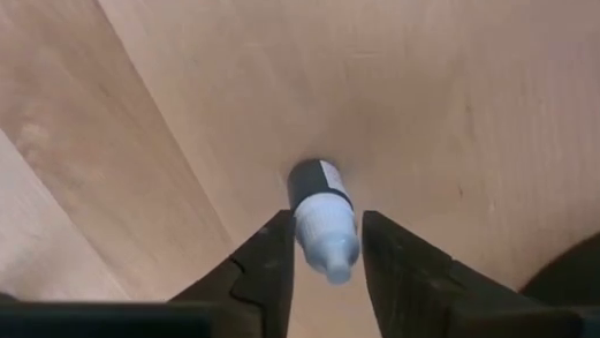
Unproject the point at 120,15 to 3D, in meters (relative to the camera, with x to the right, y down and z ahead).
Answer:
(-0.050, -0.043, 0.103)

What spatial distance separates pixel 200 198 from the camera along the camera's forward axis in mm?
127

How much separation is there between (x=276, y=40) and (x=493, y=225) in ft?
0.342

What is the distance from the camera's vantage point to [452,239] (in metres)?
0.143

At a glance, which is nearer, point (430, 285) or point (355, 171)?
point (430, 285)

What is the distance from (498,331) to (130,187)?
112 millimetres

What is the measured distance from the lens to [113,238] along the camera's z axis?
0.129 m

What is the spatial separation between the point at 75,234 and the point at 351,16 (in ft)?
0.381

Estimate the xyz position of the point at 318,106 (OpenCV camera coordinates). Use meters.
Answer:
(0.006, -0.019, 0.118)

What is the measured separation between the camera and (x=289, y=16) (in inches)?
4.22

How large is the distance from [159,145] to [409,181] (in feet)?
0.278

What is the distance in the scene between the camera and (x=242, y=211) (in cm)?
13.0

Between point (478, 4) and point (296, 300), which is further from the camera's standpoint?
point (296, 300)

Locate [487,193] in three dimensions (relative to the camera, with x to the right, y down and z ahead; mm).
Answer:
(68, 9, 137)

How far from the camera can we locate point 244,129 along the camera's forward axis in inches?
4.68

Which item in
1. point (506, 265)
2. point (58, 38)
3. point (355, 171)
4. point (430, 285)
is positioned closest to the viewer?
point (430, 285)

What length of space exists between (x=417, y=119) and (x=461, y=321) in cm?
7.9

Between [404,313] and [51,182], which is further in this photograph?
[51,182]

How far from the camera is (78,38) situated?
0.340 ft

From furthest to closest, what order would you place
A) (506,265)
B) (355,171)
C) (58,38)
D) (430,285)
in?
(506,265)
(355,171)
(58,38)
(430,285)

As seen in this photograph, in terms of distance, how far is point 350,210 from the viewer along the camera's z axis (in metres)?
0.103

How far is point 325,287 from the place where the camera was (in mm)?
147

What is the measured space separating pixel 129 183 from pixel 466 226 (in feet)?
0.399
